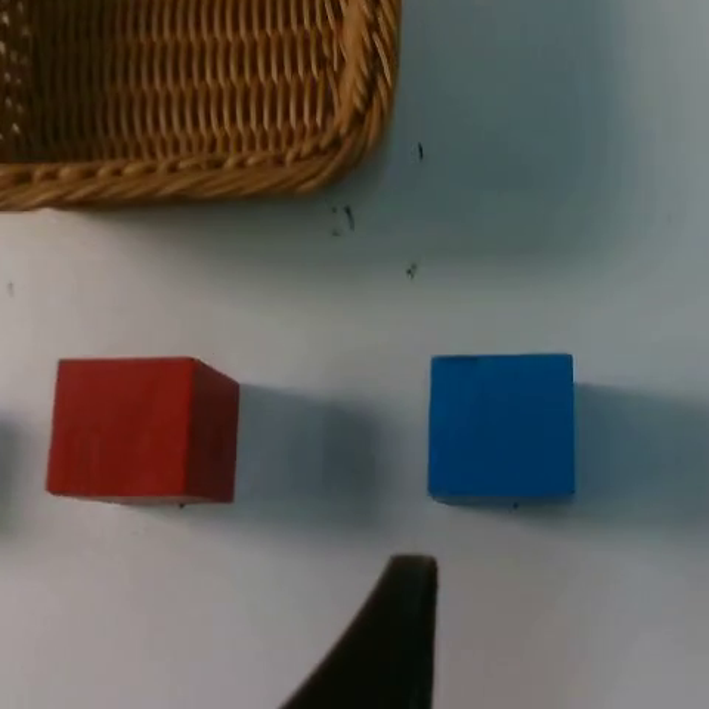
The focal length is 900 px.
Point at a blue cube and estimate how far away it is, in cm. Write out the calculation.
Position in the image: (499, 426)
Edge pixels: (429, 430), (575, 430)
Size in the image = 575 - 429 = 146 px
Actual size ≈ 4.9 cm
Depth = focal length · actual size / size in the image = 900 · 4.9 / 146 = 30.2 cm
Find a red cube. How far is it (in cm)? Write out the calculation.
Position in the image: (142, 429)
Edge pixels: (52, 427), (236, 432)
Size in the image = √((236 - 52)² + (432 - 427)²) = 184 px
Actual size ≈ 6.6 cm
Depth = focal length · actual size / size in the image = 900 · 6.6 / 184 = 32.3 cm
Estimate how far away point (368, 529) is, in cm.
35.1
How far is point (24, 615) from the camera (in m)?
0.355
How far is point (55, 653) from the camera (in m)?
0.351
